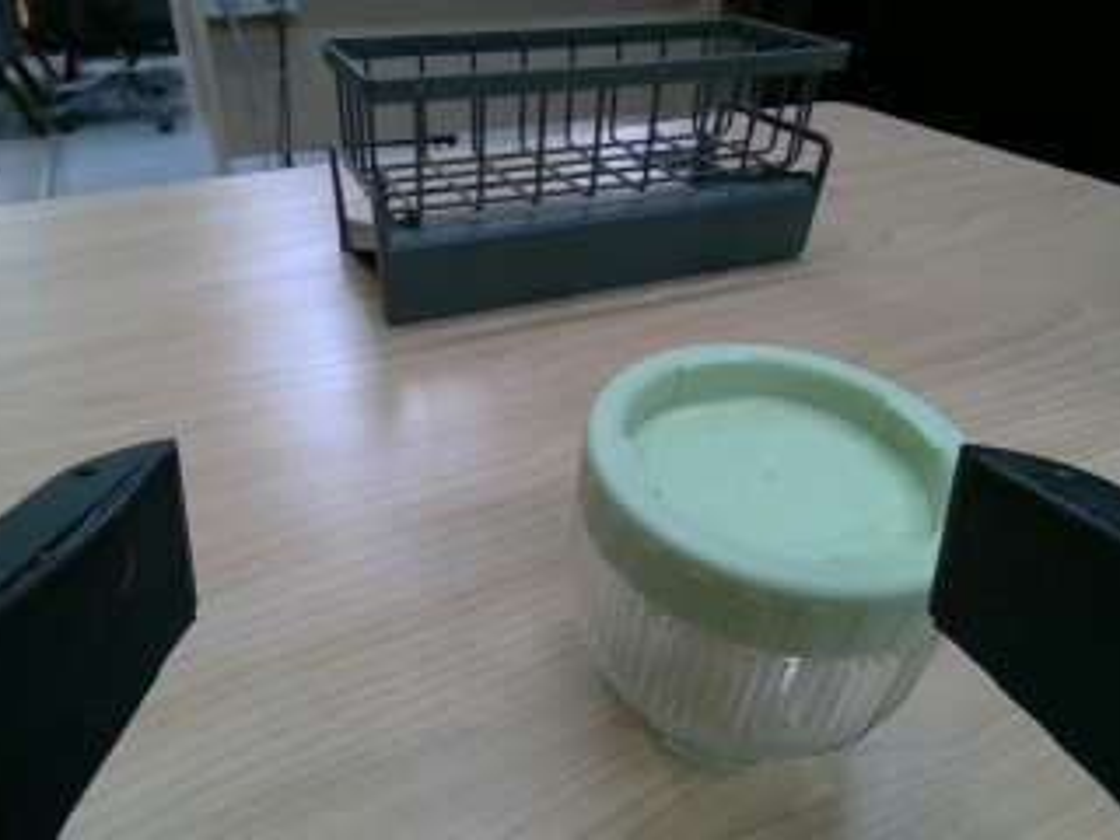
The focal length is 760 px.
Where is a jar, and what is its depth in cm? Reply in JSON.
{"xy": [764, 481], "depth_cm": 16.0}
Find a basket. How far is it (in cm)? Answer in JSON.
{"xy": [558, 194], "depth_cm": 36.1}
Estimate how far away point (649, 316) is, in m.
0.35
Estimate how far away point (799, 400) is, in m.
0.18
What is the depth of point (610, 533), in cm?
14.7
